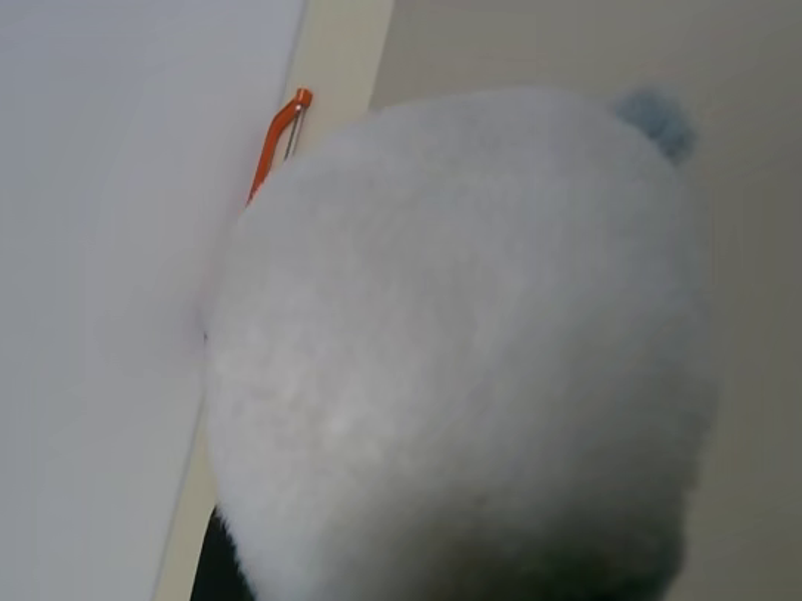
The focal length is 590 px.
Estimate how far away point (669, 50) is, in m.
0.188
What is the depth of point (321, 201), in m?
0.101
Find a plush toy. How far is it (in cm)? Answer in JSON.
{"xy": [452, 371], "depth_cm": 8.7}
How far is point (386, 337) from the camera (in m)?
0.090
